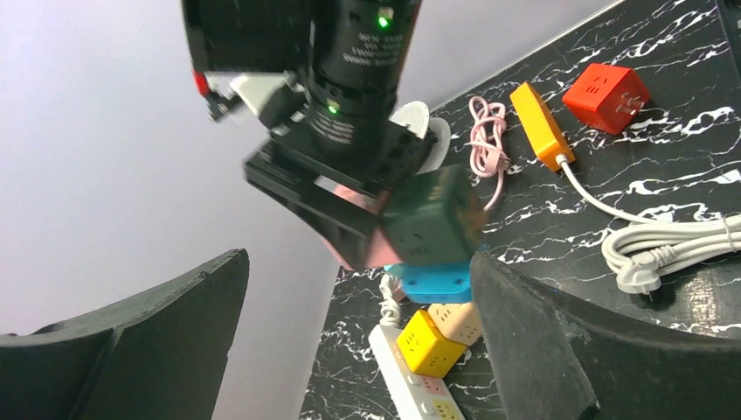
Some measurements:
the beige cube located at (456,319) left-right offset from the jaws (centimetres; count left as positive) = -12
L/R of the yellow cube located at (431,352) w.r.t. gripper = right
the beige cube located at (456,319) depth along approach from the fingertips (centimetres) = 12
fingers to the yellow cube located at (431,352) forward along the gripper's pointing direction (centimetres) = 9
